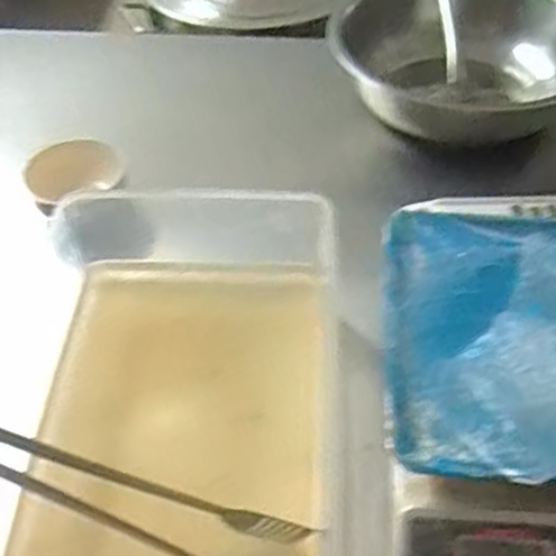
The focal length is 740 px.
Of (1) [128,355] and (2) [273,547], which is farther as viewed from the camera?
(1) [128,355]

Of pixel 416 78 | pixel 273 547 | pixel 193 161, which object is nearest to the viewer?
pixel 273 547

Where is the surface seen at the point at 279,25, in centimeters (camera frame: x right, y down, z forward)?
(0.2, -35.3, 105.3)

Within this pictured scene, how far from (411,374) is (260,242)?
0.735 ft

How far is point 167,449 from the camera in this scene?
0.61 meters

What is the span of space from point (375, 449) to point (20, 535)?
0.902 ft

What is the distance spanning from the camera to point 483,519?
1.560 feet

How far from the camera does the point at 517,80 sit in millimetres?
913

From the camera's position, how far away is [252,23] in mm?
1053

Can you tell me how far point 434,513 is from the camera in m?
0.48

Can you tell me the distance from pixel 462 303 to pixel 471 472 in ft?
0.50

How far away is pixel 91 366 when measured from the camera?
2.189 feet

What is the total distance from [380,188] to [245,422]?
40.5cm

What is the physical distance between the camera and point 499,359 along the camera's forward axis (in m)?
0.51

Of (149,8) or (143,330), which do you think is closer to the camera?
(143,330)

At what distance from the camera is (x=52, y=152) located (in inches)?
30.57

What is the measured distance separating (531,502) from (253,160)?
2.264 ft

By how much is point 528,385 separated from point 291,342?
213mm

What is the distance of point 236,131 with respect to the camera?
40.45 inches

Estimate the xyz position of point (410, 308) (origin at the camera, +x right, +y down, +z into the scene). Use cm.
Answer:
(10.1, 2.3, 56.2)

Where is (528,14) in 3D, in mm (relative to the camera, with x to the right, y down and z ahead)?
(284, -299, 851)

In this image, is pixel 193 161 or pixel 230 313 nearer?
pixel 230 313

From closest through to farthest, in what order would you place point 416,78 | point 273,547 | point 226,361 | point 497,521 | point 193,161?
point 497,521 < point 273,547 < point 226,361 < point 416,78 < point 193,161
